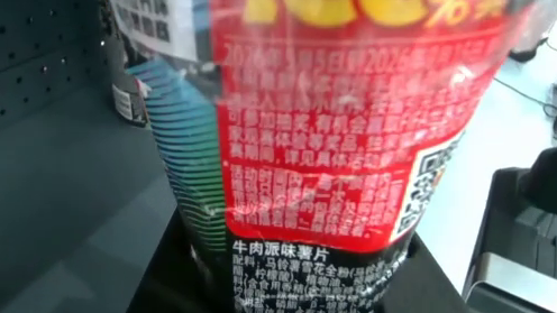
| more distant: point x=148, y=224 or point x=530, y=258 | Point x=530, y=258 |
| farther from lens, point x=115, y=252 or point x=138, y=194 | Point x=138, y=194 |
| point x=499, y=279 z-depth | 41.8 cm |
